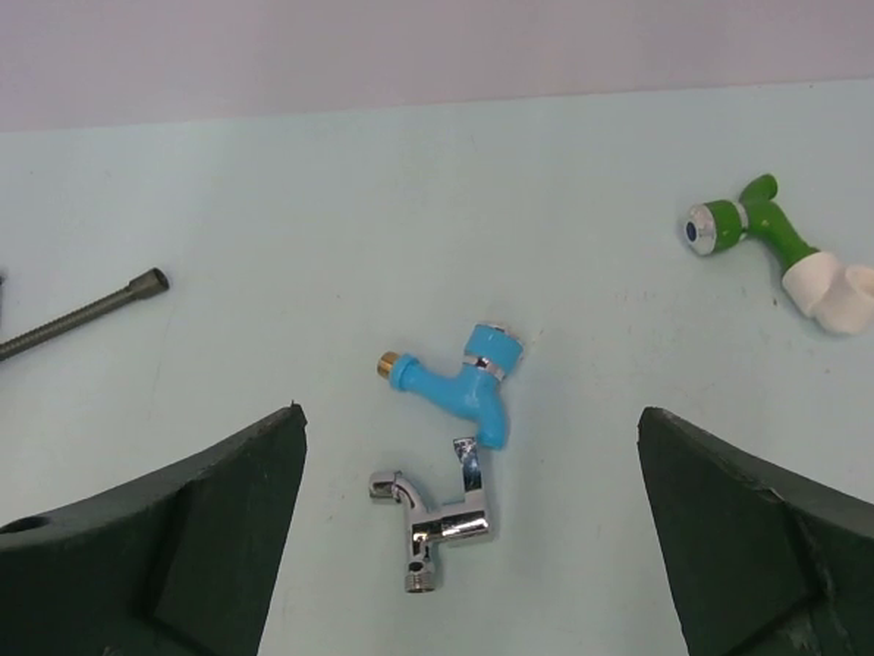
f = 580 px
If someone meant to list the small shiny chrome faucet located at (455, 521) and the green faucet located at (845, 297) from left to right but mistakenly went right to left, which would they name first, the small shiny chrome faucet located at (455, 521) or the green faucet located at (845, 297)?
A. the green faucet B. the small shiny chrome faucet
A
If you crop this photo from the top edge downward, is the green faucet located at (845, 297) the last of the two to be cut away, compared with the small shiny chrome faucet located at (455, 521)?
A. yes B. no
B
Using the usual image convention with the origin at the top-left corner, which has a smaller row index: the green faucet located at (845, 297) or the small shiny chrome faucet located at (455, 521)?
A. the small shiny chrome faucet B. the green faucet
B
